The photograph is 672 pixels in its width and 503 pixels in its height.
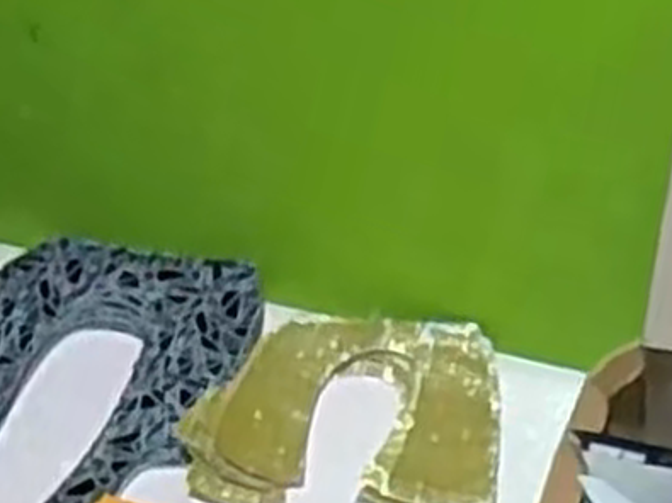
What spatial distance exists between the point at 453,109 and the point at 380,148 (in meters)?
0.058

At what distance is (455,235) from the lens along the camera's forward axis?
75.2 centimetres

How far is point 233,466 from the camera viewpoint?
0.732 m

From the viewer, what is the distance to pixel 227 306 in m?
0.813

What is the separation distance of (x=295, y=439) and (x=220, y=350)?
7.5 centimetres

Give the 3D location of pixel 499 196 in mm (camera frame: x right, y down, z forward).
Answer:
(87, -30, 712)

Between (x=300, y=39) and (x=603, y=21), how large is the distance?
18.1cm

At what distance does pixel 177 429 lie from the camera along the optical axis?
0.743 metres

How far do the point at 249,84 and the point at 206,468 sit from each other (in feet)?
0.691

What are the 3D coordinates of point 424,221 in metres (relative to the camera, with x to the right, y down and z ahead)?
(0.050, -0.017, 0.757)

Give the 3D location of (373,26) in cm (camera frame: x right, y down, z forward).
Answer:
(2.0, -11.7, 69.8)

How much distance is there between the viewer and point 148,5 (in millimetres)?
740

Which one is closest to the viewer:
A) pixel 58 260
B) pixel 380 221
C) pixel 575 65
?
pixel 575 65

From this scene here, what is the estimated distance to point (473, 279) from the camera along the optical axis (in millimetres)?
765

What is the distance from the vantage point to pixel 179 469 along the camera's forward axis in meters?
0.747

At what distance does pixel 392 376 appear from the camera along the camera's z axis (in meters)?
0.780

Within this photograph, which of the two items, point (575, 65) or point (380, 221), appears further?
point (380, 221)

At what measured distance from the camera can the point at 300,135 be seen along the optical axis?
0.761 metres

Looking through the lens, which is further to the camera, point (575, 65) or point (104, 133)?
point (104, 133)

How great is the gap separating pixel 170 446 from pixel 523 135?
0.258 metres

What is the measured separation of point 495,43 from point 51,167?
0.326 m

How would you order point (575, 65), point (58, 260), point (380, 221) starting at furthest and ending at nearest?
point (58, 260), point (380, 221), point (575, 65)
